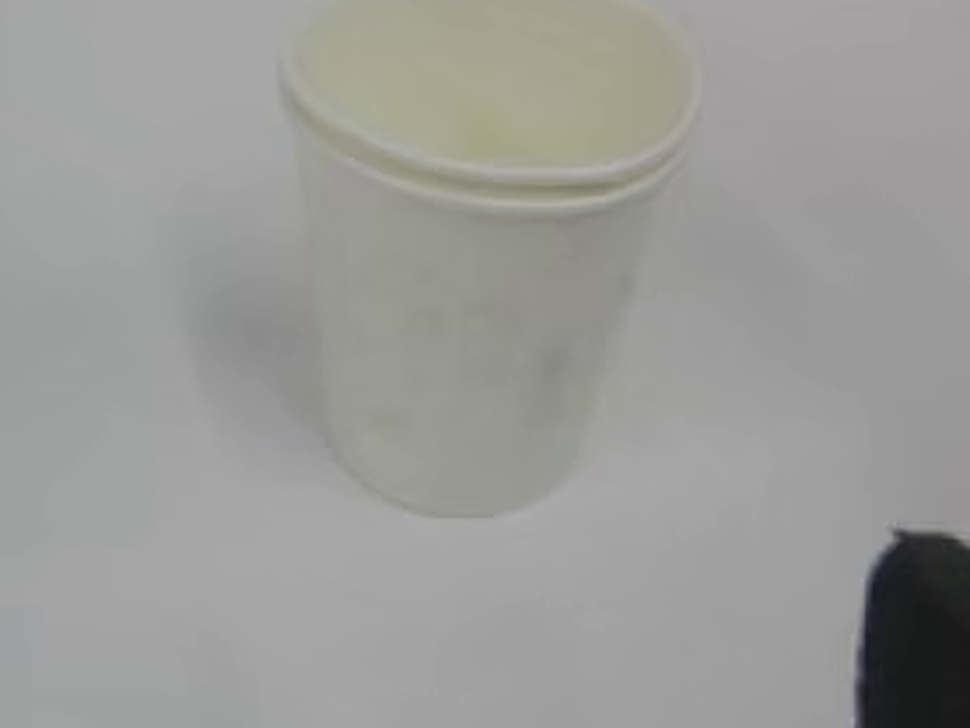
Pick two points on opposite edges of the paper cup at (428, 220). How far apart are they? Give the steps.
Actual size ≈ 6.1 cm
Edge pixels: (303, 178), (628, 289)
Size in pixels = √((628 − 303)² + (289 − 178)²) = 343 px
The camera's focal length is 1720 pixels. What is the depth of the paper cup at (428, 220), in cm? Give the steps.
Distance from the camera = focal length × actual size / size in pixels = 1720 × 6.1 / 343 = 30.6 cm
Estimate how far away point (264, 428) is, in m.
0.350
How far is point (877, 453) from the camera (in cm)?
35.1
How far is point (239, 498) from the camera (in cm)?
33.5
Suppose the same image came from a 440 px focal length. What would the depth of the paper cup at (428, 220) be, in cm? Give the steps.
Distance from the camera = focal length × actual size / size in pixels = 440 × 6.1 / 343 = 7.8 cm
